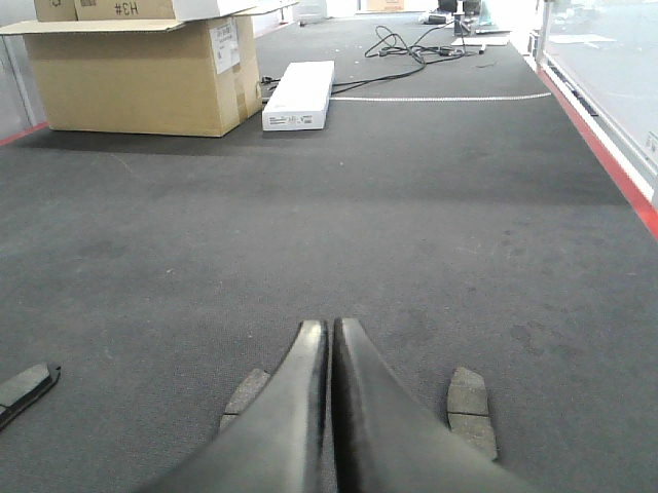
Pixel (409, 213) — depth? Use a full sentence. Measured from the camera, pixel (409, 213) is 75.8 centimetres away.
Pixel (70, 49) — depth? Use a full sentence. Measured from the camera, pixel (70, 49) is 111.6 centimetres away.
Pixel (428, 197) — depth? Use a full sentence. Measured from the camera, pixel (428, 197) is 80.4 centimetres away.
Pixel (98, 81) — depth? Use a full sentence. Measured from the camera, pixel (98, 81) is 114.1 centimetres away.
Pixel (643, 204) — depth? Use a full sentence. Measured from the camera, pixel (643, 204) is 73.9 centimetres away.
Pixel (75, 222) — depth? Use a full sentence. Measured from the camera, pixel (75, 222) is 78.7 centimetres away.
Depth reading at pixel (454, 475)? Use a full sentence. From the viewpoint of this photo, pixel (454, 475) is 6.5 centimetres away.
